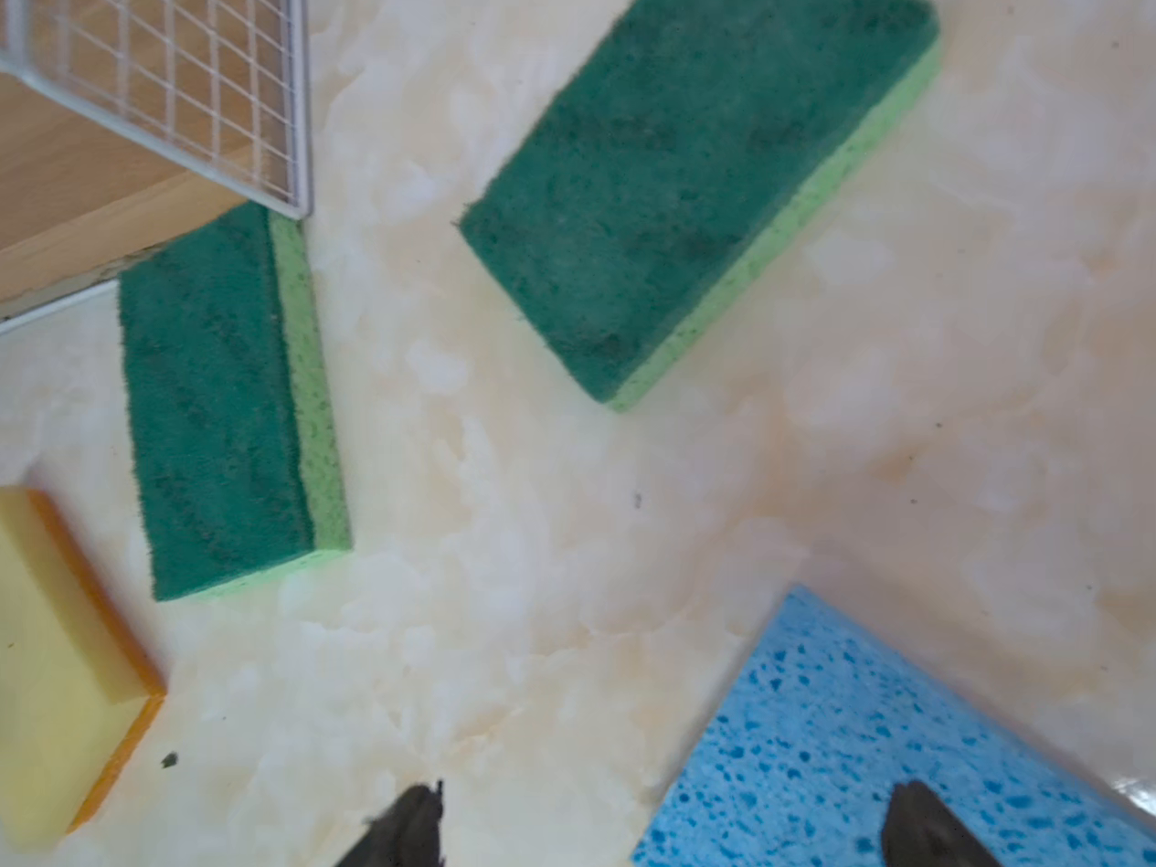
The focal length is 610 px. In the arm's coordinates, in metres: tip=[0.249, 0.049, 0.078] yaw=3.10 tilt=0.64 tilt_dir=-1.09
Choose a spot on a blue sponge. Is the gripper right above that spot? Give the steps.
Blue sponge: pixel (832, 724)
Going straight down, the gripper lands at: (738, 710)
Error right in the picture ≈ 0.022 m
Error up in the picture ≈ -0.001 m
Picture right, in the arm's axes = (cos(yaw), sin(yaw)) = (cos(3.10), sin(3.10)) = (-0.999, 0.042)
Picture up, in the arm's axes = (-sin(yaw), cos(yaw)) = (-0.042, -0.999)
Move = error right × picture right + error up × picture up = 0.022 × (-0.999, 0.042) + (-0.001) × (-0.042, -0.999) = (-0.022, 0.002) m
New position = tip + move = (0.249, 0.049) + (-0.022, 0.002) = (0.227, 0.051) m
Distance to move = √((-0.022)² + 0.002²) = 0.022 m
Lined up (within 0.02 m)? 0.022 ≥ 0.02, so no
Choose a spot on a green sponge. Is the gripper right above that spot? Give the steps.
Green sponge: pixel (766, 61)
Going straight down, the gripper lands at: (738, 710)
Error right in the picture ≈ 0.011 m
Error up in the picture ≈ 0.146 m
Picture right, in the arm's axes = (cos(yaw), sin(yaw)) = (cos(3.10), sin(3.10)) = (-0.999, 0.042)
Picture up, in the arm's axes = (-sin(yaw), cos(yaw)) = (-0.042, -0.999)
Move = error right × picture right + error up × picture up = 0.011 × (-0.999, 0.042) + 0.146 × (-0.042, -0.999) = (-0.017, -0.145) m
New position = tip + move = (0.249, 0.049) + (-0.017, -0.145) = (0.232, -0.096) m
Distance to move = √((-0.017)² + (-0.145)²) = 0.146 m
Lined up (within 0.02 m)? 0.146 ≥ 0.02, so no
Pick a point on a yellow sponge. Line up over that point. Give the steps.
Yellow sponge: pixel (53, 689)
Going straight down, the gripper lands at: (738, 710)
Error right in the picture ≈ -0.248 m
Error up in the picture ≈ -0.012 m, ignoring height (the point only appears above the landing spot because of the viewpoint)
Picture right, in the arm's axes = (cos(yaw), sin(yaw)) = (cos(3.10), sin(3.10)) = (-0.999, 0.042)
Picture up, in the arm's axes = (-sin(yaw), cos(yaw)) = (-0.042, -0.999)
Move = error right × picture right + error up × picture up = -0.248 × (-0.999, 0.042) + (-0.012) × (-0.042, -0.999) = (0.248, 0.002) m
New position = tip + move = (0.249, 0.049) + (0.248, 0.002) = (0.497, 0.051) m
Distance to move = √(0.248² + 0.002²) = 0.248 m
Lined up before the move (within 0.02 m)? 0.248 ≥ 0.02, so no
